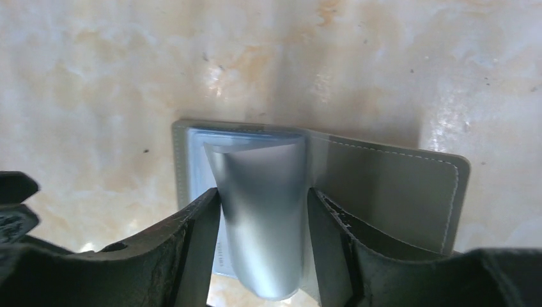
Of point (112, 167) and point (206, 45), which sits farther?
point (112, 167)

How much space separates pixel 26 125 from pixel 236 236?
19.8 cm

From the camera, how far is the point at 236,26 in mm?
149

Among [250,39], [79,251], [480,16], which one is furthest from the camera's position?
[79,251]

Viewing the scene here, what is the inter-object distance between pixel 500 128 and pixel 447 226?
0.051 metres

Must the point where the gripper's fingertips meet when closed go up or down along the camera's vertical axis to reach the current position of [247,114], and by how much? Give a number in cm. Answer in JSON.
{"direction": "up", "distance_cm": 4.4}

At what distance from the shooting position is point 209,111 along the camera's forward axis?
0.167 m

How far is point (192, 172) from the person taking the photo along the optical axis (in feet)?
0.583

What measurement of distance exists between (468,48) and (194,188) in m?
0.166

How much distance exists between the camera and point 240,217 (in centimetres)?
14.1

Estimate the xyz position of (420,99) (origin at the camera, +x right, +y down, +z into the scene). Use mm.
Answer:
(72, -27, 133)

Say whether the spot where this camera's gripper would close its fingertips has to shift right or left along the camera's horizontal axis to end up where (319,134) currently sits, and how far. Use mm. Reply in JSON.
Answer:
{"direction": "right", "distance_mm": 30}

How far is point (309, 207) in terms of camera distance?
0.134m

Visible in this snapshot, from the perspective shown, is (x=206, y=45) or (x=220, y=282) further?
(x=220, y=282)

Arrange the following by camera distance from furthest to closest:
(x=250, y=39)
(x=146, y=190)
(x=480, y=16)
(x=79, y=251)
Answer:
(x=79, y=251), (x=146, y=190), (x=250, y=39), (x=480, y=16)

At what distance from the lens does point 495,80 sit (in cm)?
12.2

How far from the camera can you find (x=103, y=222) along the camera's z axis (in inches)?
8.60

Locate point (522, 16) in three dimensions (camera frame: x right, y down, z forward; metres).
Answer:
(0.105, -0.058, 0.114)

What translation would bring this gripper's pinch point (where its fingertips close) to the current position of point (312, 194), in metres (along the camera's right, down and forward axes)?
(0.023, -0.002, -0.018)

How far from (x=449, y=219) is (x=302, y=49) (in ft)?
0.366

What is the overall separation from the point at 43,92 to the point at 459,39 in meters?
0.264

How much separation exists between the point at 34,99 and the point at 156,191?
11.9 centimetres

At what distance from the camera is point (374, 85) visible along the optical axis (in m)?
0.137

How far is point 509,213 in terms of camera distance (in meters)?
0.135

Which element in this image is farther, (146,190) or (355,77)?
(146,190)

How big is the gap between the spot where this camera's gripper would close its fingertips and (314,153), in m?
0.035

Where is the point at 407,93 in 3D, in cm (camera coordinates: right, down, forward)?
(6.6, -3.0, 13.4)
